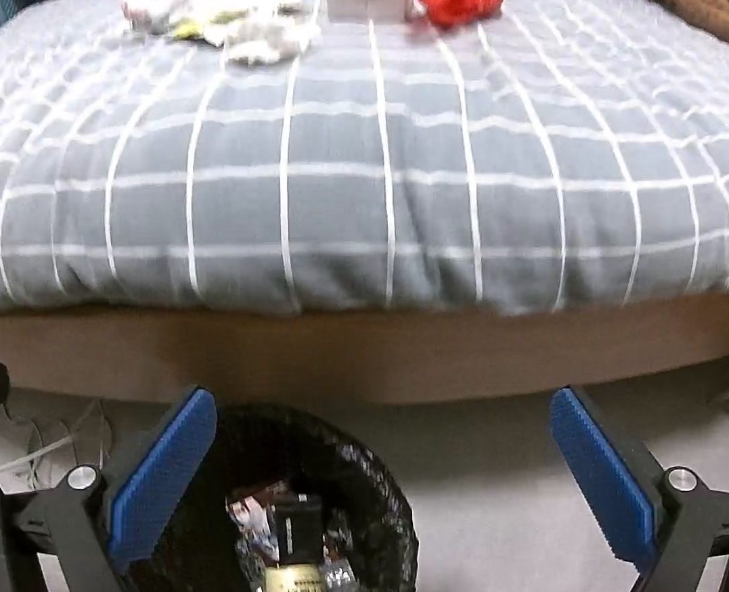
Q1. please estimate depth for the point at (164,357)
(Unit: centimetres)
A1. Approximately 29.9 cm

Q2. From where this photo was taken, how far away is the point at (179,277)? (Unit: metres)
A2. Approximately 0.196 m

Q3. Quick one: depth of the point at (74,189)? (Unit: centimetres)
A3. Approximately 18.8 cm

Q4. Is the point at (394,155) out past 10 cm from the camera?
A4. Yep

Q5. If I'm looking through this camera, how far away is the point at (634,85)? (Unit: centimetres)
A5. Approximately 25.2 cm

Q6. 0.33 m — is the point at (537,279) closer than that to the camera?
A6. Yep

